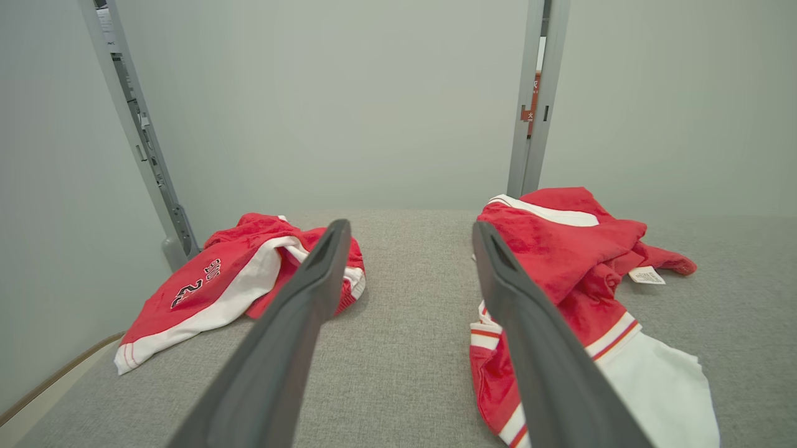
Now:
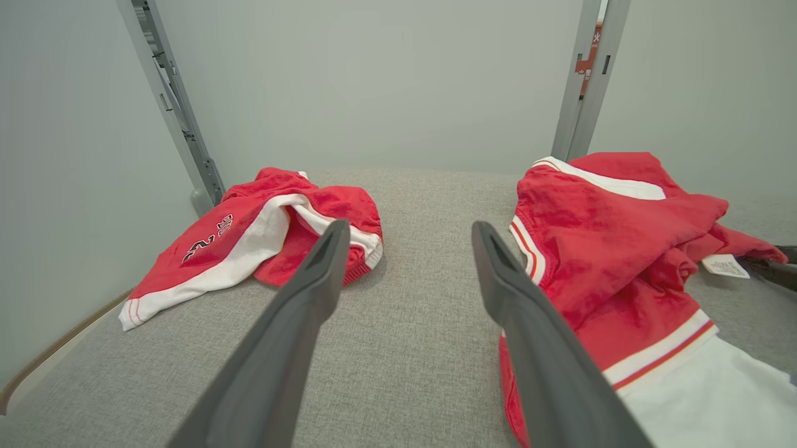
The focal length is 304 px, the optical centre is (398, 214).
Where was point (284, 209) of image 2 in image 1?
[277, 250]
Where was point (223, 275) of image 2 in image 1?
[216, 315]
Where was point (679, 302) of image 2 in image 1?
[610, 308]
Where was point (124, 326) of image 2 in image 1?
[120, 370]
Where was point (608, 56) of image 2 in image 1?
[546, 106]
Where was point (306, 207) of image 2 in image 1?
[297, 247]
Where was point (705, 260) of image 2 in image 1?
[631, 272]
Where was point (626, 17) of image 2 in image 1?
[556, 75]
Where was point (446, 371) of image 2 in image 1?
[427, 381]
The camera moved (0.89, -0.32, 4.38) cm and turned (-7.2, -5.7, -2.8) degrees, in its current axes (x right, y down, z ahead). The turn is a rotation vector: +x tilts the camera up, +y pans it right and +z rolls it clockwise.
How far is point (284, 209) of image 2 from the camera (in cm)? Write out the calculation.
Same point in image 1: (277, 250)
Lens distortion: small
With the camera's turn undone = (277, 250) rotated by (7.2, 5.7, 2.8) degrees = (311, 206)
Disparity in x = 311 - 284 = 27 px
Pixels from centre = 311 - 398 = -87 px
Depth = (focal length · move right - pixels from centre · move ahead) / disparity = (304 · 0.89 - (-87) · 4.38) / 27 = (270.56 - (-381.06)) / 27 = 651.62 / 27 = 24.1 cm
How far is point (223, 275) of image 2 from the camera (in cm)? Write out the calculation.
Same point in image 1: (216, 315)
Lens distortion: small
With the camera's turn undone = (216, 315) rotated by (7.2, 5.7, 2.8) degrees = (256, 263)
Disparity in x = 256 - 223 = 33 px
Pixels from centre = 256 - 398 = -142 px
Depth = (focal length · move right - pixels from centre · move ahead) / disparity = (304 · 0.89 - (-142) · 4.38) / 33 = (270.56 - (-621.96)) / 33 = 892.52 / 33 = 27.0 cm
